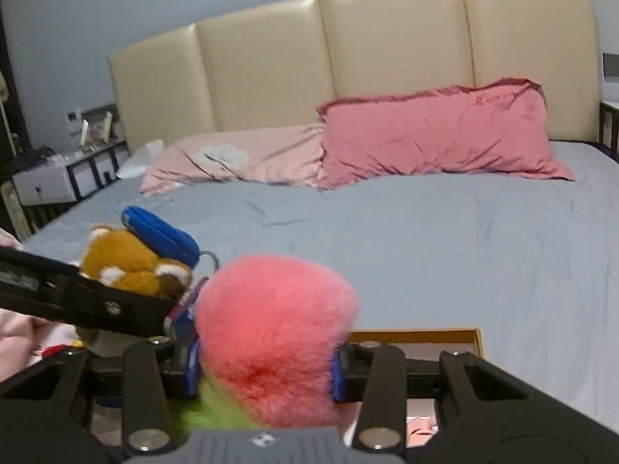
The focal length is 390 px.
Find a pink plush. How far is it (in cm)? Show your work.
Position in the image: (273, 318)
Edges: (196, 327), (333, 350)
Size in the image = √((333 − 196)² + (350 − 327)²) = 139 px
Physical size ≈ 4.0 cm
Distance = focal length × physical size ÷ size in the image = 390 × 4.0 ÷ 139 = 11.2 cm
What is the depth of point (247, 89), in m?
1.35
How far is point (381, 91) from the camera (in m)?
1.20
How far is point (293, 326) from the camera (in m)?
0.11
